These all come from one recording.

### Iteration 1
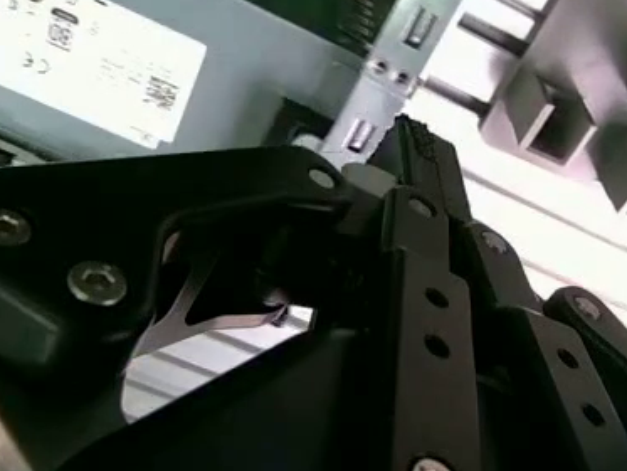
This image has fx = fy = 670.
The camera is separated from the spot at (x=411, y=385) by 8 centimeters.
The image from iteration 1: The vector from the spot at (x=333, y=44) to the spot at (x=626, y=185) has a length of 22 centimeters.

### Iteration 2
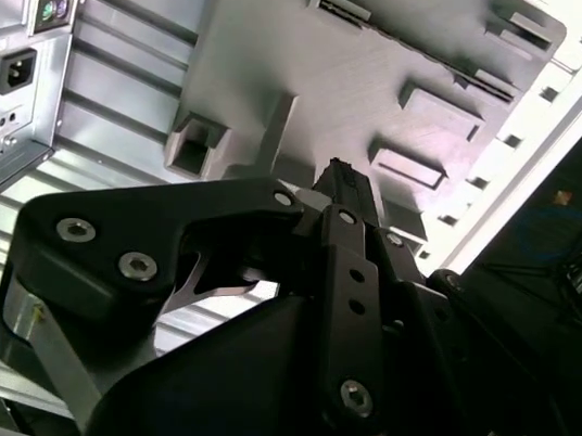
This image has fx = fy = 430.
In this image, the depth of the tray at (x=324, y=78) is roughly 29 centimeters.

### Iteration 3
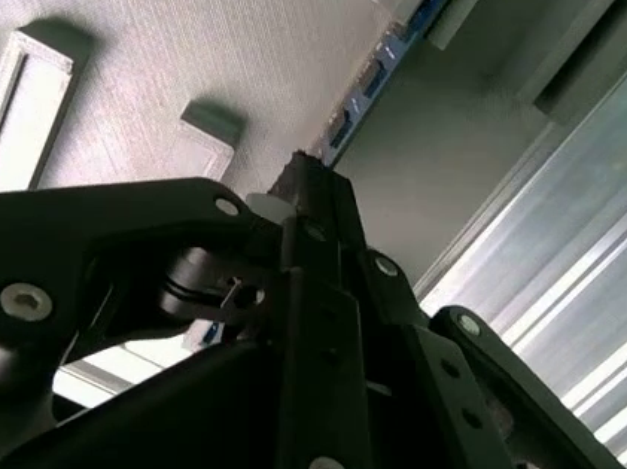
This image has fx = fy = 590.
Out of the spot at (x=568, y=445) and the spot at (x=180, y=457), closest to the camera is the spot at (x=180, y=457).

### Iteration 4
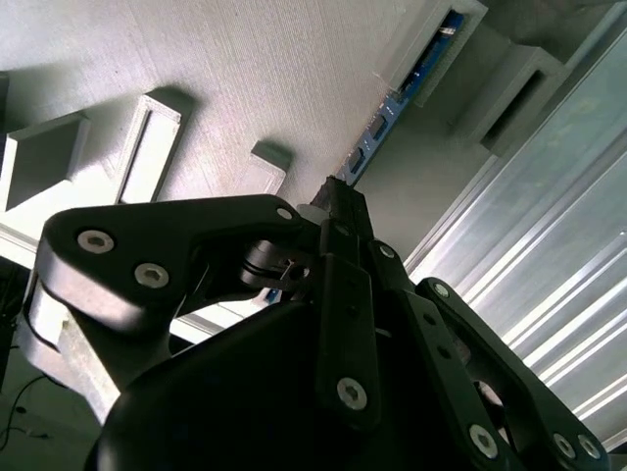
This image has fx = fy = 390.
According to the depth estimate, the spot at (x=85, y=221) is 8 centimeters from the camera.
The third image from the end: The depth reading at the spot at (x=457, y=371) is 8 centimeters.

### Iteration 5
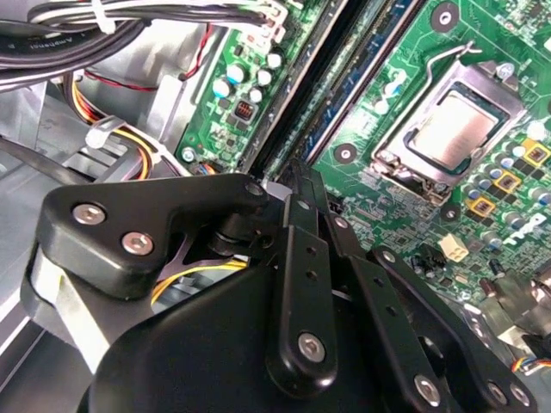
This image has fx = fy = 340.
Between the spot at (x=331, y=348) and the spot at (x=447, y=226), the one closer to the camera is the spot at (x=331, y=348).
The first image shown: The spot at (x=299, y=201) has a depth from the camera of 11 centimeters.
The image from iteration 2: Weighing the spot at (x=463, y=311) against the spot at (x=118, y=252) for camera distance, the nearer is the spot at (x=118, y=252).
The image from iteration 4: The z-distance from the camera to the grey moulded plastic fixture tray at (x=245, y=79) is 16 centimeters.
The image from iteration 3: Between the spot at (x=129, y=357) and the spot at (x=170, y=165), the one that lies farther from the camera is the spot at (x=129, y=357).
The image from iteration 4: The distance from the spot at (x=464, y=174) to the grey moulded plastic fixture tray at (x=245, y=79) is 10 centimeters.
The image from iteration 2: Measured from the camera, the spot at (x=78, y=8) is 29 centimeters away.
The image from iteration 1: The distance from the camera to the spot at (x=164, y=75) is 21 centimeters.
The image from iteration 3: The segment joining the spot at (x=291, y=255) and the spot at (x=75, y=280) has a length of 4 centimeters.
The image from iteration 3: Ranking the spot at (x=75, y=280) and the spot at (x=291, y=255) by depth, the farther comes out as the spot at (x=291, y=255).
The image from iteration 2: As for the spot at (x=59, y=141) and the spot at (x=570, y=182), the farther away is the spot at (x=570, y=182).
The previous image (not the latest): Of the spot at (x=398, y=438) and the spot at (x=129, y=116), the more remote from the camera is the spot at (x=129, y=116).
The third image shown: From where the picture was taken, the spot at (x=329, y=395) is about 8 centimeters away.
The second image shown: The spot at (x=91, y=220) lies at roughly 8 centimeters from the camera.
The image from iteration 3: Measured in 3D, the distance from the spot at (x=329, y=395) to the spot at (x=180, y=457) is 2 centimeters.
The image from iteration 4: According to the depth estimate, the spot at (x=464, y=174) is 17 centimeters from the camera.
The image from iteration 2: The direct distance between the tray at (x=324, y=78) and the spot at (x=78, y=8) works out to 17 centimeters.
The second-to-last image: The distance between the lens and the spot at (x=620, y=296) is 20 centimeters.
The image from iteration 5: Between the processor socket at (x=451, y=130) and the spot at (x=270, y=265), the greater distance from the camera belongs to the processor socket at (x=451, y=130).
